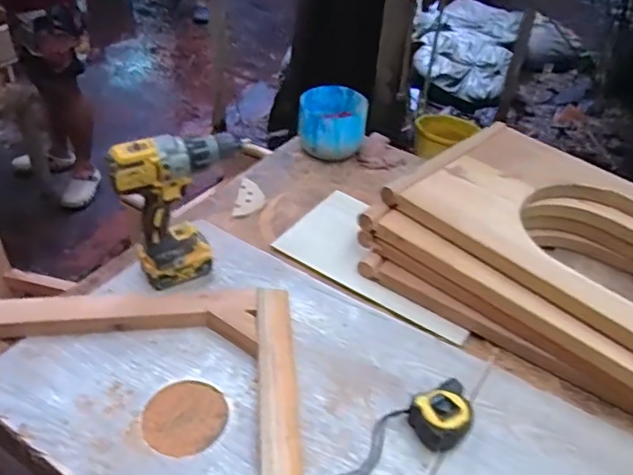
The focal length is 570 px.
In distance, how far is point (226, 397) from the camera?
0.83 meters

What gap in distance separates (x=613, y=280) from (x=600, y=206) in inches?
5.74

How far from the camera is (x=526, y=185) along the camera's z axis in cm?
107.7

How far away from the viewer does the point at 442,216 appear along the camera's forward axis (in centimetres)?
98.7

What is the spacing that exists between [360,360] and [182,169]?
1.340 feet

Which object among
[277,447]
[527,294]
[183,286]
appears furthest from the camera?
[183,286]

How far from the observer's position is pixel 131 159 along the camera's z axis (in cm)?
84.2

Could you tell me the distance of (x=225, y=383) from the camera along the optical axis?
2.788ft

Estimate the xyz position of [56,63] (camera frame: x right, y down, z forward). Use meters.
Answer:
(-1.187, -0.793, 2.617)

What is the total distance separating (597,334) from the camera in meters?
0.85

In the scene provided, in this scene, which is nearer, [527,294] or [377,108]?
[527,294]

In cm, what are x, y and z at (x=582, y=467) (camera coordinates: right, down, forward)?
(35.9, 31.0, 77.4)

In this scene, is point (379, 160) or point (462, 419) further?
point (379, 160)

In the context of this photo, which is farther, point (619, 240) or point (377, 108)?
point (377, 108)

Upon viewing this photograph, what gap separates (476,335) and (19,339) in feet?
2.40

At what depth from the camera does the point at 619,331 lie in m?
0.83

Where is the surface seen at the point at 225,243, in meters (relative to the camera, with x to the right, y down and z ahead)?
(-0.178, 0.011, 1.121)

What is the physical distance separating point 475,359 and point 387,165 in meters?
0.60

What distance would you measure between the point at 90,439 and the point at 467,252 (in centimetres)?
63.9

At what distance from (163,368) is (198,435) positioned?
0.424 ft

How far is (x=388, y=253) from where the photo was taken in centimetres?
103.8

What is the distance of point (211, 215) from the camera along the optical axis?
119.9 centimetres

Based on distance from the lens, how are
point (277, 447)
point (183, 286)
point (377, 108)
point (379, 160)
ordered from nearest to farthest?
point (277, 447) < point (183, 286) < point (379, 160) < point (377, 108)
